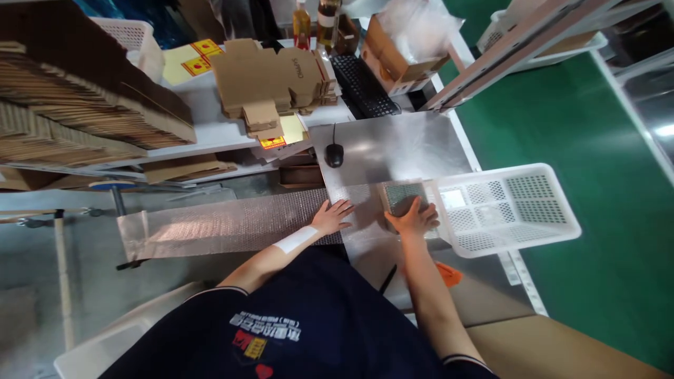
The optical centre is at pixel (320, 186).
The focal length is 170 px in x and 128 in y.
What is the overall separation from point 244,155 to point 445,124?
45.52 inches

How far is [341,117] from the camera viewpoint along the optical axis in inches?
27.30

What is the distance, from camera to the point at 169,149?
0.637m

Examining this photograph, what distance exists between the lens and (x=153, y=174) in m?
0.882

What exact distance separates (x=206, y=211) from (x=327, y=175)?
1.785ft

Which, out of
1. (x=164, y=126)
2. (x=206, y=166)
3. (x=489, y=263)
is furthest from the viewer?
(x=206, y=166)

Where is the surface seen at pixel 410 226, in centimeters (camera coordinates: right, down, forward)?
(25.5, 15.3, 47.3)

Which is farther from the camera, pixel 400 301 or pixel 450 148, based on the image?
pixel 450 148

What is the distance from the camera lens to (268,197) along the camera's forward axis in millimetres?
632

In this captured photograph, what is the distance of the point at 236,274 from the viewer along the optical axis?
31.5 cm

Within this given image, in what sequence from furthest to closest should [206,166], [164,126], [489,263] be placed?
[206,166] > [489,263] > [164,126]

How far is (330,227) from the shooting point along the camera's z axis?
0.504 m

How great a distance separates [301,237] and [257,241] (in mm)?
258

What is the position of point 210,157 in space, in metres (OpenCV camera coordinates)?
(-0.587, -0.206, 0.881)

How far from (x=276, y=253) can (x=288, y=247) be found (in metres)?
0.031

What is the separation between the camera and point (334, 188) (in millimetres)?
588

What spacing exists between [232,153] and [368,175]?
1.024 m

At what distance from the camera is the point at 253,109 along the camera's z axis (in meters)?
0.538

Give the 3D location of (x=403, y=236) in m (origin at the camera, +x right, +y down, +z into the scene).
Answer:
(0.232, 0.188, 0.468)

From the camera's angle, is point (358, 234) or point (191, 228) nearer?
point (358, 234)

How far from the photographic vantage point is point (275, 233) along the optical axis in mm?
598

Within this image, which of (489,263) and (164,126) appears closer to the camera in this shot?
(164,126)

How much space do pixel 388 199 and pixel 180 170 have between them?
3.405 ft
